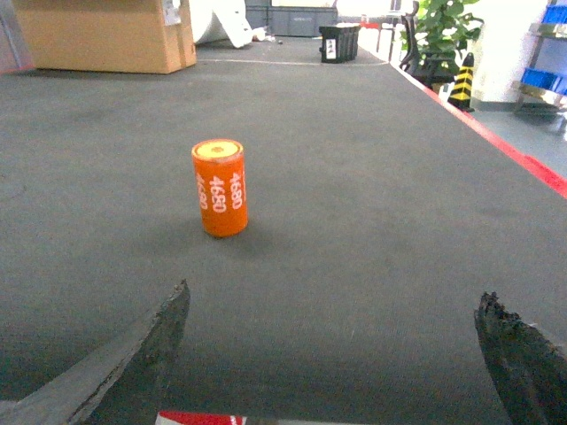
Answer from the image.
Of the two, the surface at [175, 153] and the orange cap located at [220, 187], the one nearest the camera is the orange cap located at [220, 187].
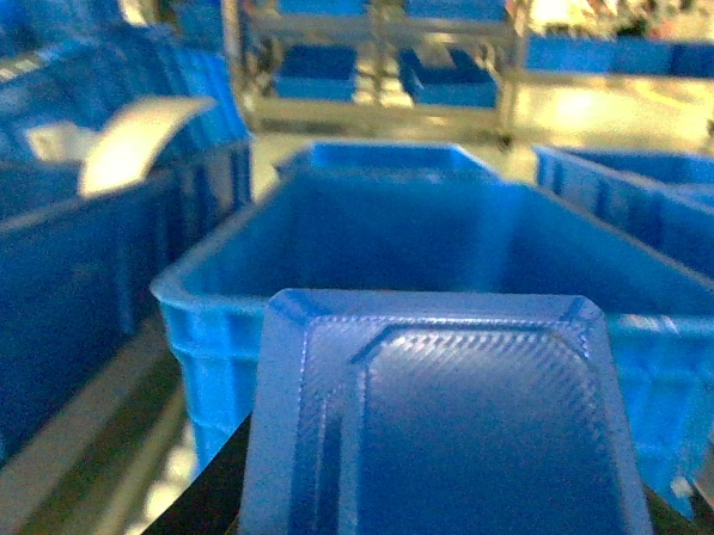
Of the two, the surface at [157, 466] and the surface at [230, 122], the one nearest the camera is the surface at [157, 466].
